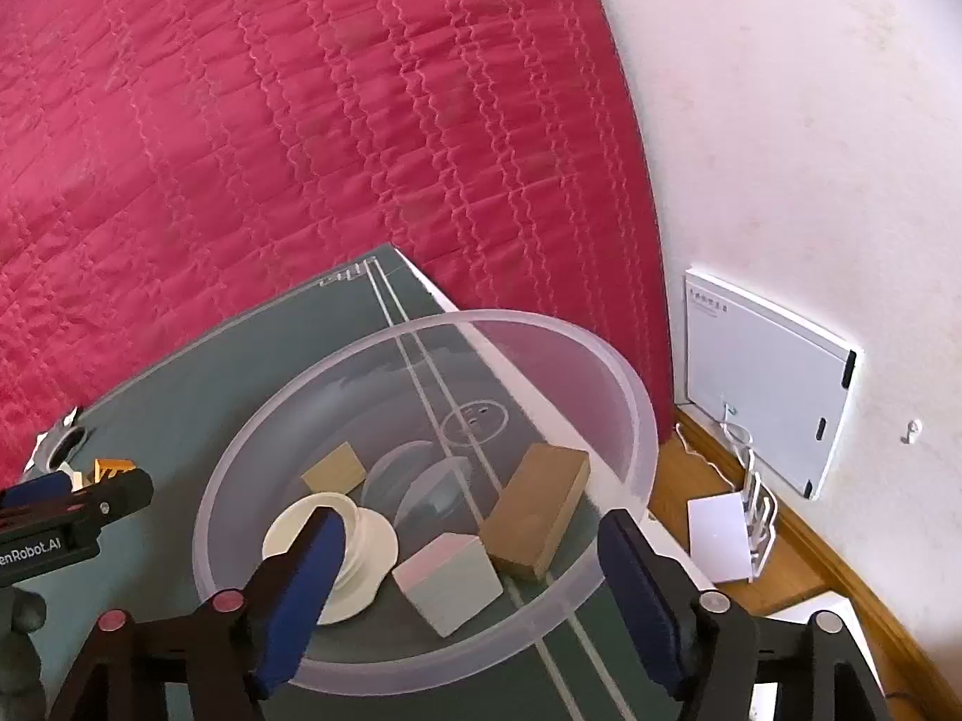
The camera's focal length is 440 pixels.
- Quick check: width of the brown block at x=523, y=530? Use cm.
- 3.0 centimetres or so.
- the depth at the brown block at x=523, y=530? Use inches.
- 6.4 inches, roughly.
